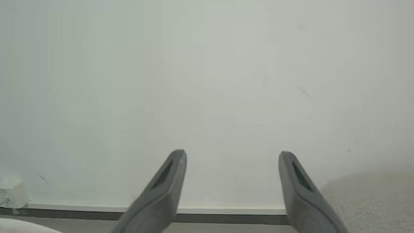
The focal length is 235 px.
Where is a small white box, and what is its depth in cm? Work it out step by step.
Location: (9, 193)
Opposite edges: (6, 179), (17, 208)
Span in pixels = sqrt((17 - 6)**2 + (208 - 179)**2) = 31 px
Actual span ~ 11.5 cm
Distance from the camera = focal length * actual span / span in pixels = 235 * 11.5 / 31 = 87.2 cm
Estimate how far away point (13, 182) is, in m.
0.84
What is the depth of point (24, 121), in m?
0.74
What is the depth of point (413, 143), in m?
0.62
